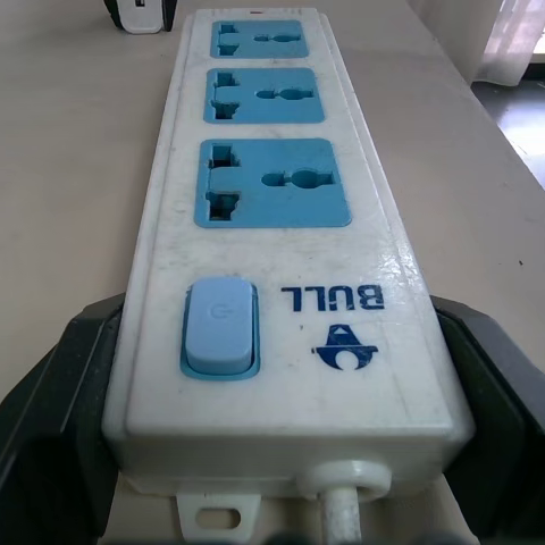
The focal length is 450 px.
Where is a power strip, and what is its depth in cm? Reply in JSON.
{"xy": [283, 368], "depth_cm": 7.1}
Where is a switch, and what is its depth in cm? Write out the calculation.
Pixel: (219, 326)
Endpoints: (186, 325), (254, 327)
Size in the image = √((254 − 186)² + (327 − 325)²) = 68 px
Actual size ≈ 1.1 cm
Distance from the camera = focal length × actual size / size in the image = 450 × 1.1 / 68 = 7.3 cm
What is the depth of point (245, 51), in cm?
15.4
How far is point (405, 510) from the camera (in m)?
0.082
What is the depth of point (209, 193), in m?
0.102
